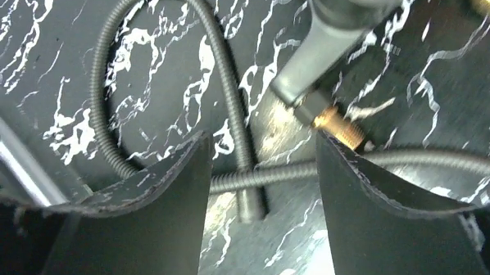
gripper tip distance to the thin black ribbed hose at pixel (x=124, y=168): 19 centimeters
